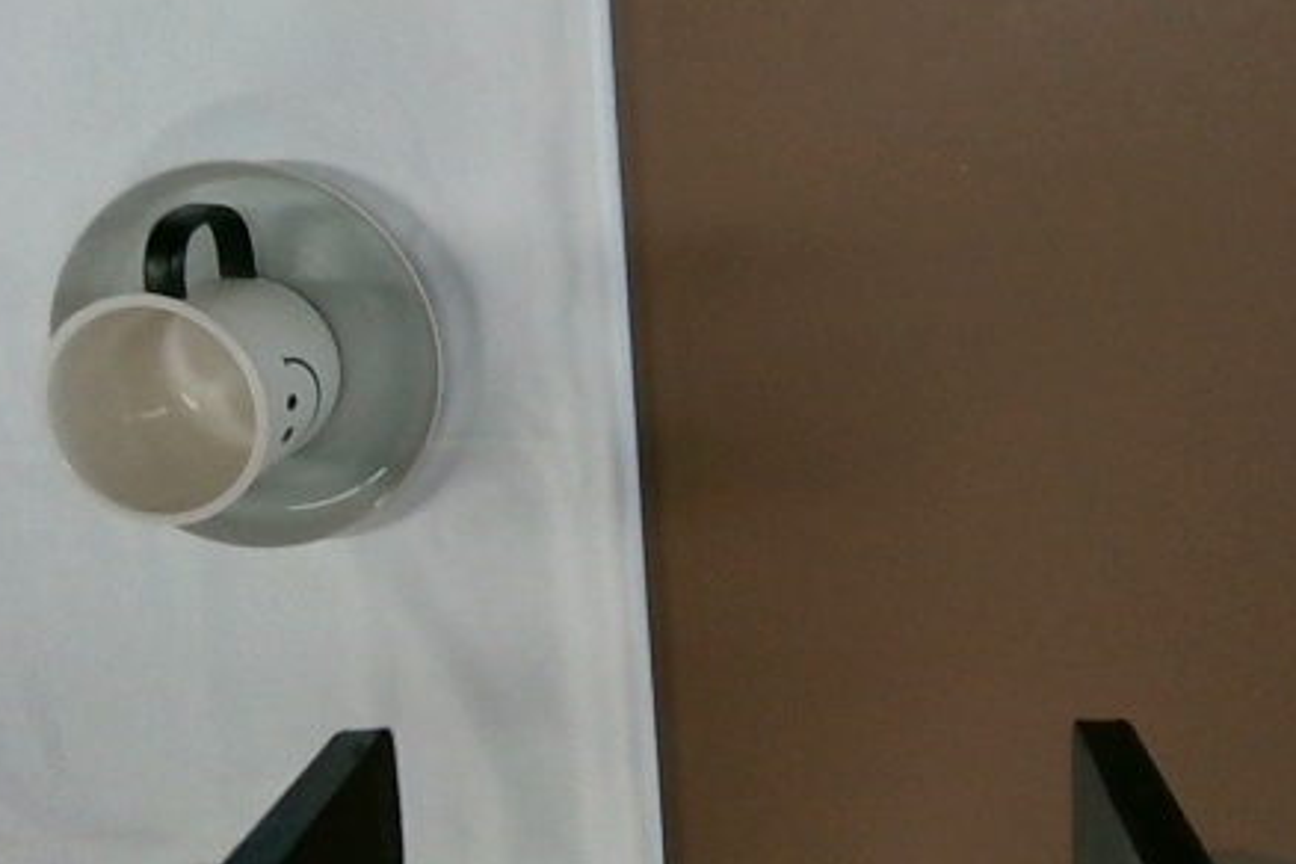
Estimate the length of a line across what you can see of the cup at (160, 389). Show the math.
Actual span ≈ 11.4 cm
Opposite edges: (68, 466), (285, 288)
Apparent span = √((285 − 68)² + (466 − 288)²) = 281 px
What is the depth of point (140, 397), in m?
0.533
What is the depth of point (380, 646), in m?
0.574
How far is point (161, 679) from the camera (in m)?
0.584
